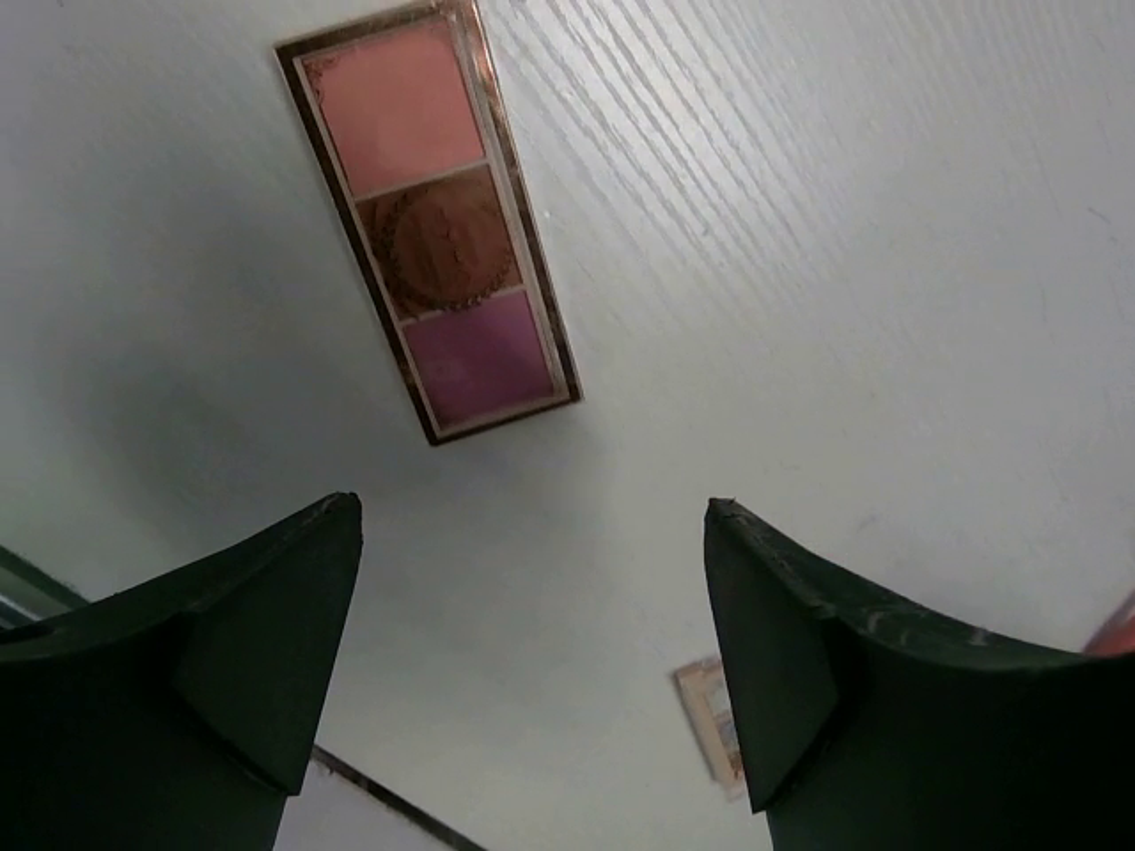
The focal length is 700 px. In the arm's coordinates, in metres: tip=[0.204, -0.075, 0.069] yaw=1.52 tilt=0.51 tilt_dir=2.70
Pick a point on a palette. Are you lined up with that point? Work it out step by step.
Palette: at (396, 93)
Going straight down, the gripper lands at: (495, 408)
Error right in the picture ≈ -0.020 m
Error up in the picture ≈ 0.083 m
Picture right, in the arm's axes = (cos(yaw), sin(yaw)) = (cos(1.52), sin(1.52)) = (0.051, 0.999)
Picture up, in the arm's axes = (-sin(yaw), cos(yaw)) = (-0.999, 0.051)
Move = error right × picture right + error up × picture up = -0.020 × (0.051, 0.999) + 0.083 × (-0.999, 0.051) = (-0.084, -0.016) m
Target = tip + move = (0.204, -0.075) + (-0.084, -0.016) = (0.120, -0.091) m
Length of the move = √((-0.084)² + (-0.016)²) = 0.086 m
Lined up (within 0.02 m)? 0.086 ≥ 0.02, so no
